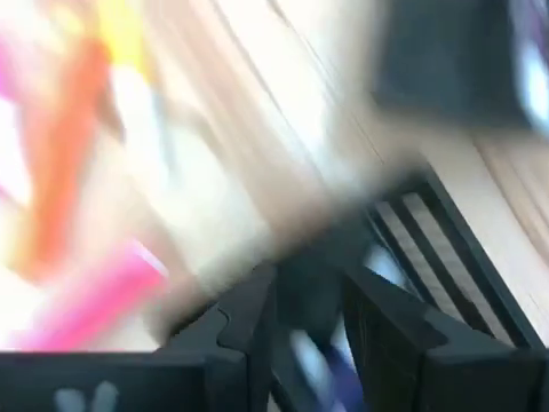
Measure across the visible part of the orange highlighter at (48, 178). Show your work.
Physical size: about 12.3 cm
Opposite edges: (24, 276), (85, 36)
Size in pixels = sqrt((85 - 24)^2 + (276 - 36)^2) = 248 px
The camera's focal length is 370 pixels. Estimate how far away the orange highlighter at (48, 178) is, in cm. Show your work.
Distance from the camera = focal length * physical size / size in pixels = 370 * 12.3 / 248 = 18.4 cm
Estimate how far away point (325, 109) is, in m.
0.187
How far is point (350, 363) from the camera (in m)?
0.174
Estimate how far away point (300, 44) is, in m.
0.188
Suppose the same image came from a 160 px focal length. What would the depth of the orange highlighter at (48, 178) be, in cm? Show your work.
Distance from the camera = focal length * physical size / size in pixels = 160 * 12.3 / 248 = 7.9 cm
